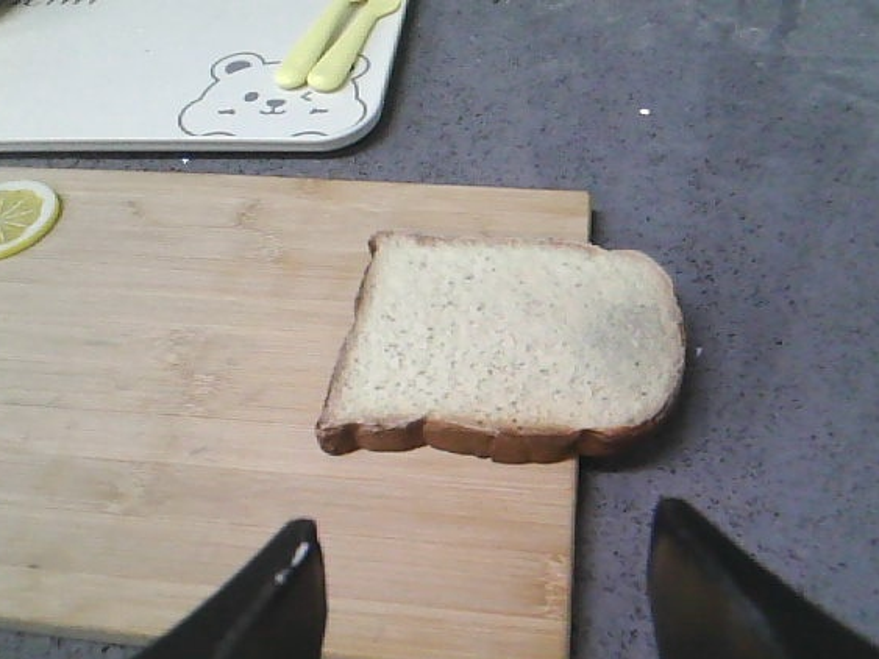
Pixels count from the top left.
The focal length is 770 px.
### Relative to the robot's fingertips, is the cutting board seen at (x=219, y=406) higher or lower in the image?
Higher

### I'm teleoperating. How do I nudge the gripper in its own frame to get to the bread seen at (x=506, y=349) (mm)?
Right 7 mm / down 35 mm / forward 194 mm

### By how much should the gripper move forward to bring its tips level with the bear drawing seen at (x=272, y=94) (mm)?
410 mm

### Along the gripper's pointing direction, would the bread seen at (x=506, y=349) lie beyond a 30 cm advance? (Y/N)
N

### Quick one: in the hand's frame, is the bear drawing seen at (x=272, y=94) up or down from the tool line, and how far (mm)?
Up 55 mm

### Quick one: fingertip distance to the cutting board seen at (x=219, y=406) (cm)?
23.2 cm

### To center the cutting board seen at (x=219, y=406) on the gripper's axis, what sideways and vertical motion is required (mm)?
Left 112 mm / down 61 mm

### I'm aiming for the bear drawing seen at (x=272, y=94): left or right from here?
Left

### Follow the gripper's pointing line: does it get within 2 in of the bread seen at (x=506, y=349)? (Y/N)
Y

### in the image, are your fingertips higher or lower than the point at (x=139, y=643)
Higher

